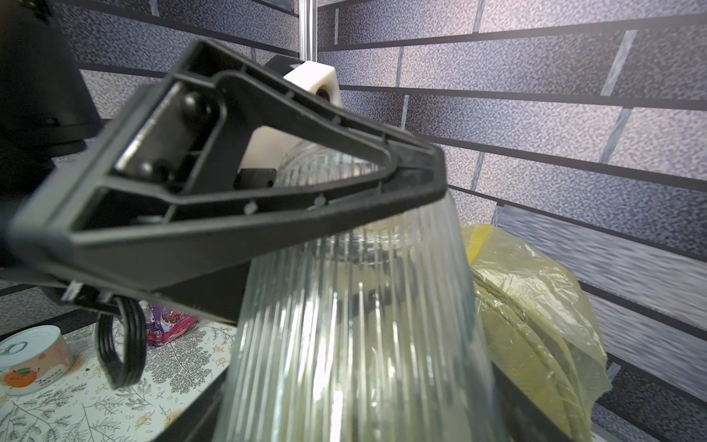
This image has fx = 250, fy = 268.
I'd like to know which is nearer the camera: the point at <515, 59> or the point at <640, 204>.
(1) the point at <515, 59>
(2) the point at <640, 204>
2
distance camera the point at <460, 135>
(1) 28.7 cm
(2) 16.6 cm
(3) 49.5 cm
3
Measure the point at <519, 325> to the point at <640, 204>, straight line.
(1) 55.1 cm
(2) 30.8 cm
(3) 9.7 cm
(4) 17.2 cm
2
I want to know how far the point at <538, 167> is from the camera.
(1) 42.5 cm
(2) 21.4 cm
1
